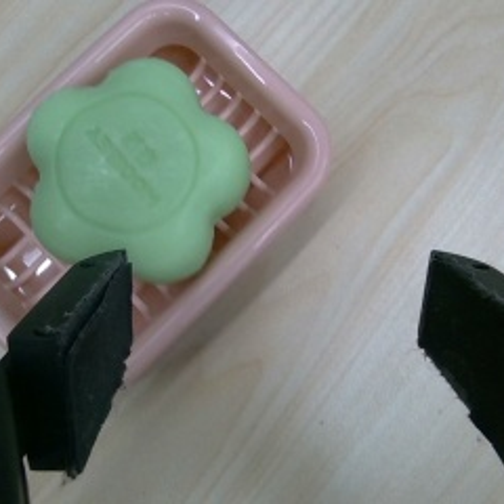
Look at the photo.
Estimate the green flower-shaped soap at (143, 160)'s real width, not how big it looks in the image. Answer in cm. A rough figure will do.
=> Measured across, the green flower-shaped soap at (143, 160) comes to 6 centimetres.
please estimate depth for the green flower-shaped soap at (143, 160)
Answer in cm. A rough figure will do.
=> The camera sees the green flower-shaped soap at (143, 160) at a depth of 12 centimetres.
